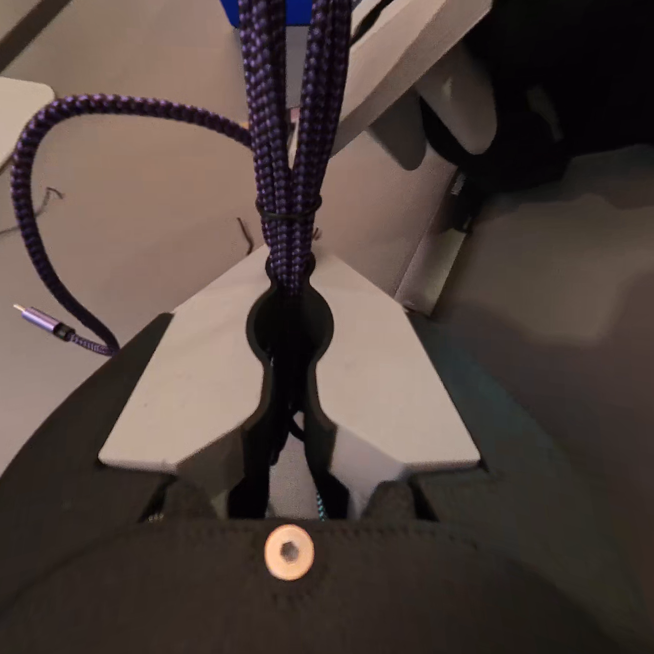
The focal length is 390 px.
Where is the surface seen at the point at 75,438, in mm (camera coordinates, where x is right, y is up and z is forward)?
(-43, -18, 66)

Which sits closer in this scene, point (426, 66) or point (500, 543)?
point (500, 543)

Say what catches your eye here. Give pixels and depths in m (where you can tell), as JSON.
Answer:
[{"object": "purple cable", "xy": [280, 64]}, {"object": "grey table", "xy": [137, 38], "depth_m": 0.330}]

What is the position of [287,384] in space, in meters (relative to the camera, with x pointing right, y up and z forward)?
(-0.014, -0.018, 0.139)

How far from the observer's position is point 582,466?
7.15 inches

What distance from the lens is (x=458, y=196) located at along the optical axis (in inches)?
8.98

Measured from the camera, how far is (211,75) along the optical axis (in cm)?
29.7

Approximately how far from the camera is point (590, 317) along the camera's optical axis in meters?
0.201

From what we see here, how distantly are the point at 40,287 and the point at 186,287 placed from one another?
4.12 inches

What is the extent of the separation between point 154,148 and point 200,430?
28.1 cm

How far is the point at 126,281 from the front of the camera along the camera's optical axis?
23.8 centimetres

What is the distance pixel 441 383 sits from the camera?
0.081m

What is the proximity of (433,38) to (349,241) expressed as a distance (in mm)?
134

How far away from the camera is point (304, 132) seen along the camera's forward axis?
0.086 meters

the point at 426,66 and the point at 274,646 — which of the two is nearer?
the point at 274,646

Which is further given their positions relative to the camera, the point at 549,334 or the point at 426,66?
the point at 549,334

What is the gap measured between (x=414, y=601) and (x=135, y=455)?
45 mm

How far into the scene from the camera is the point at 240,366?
0.081m
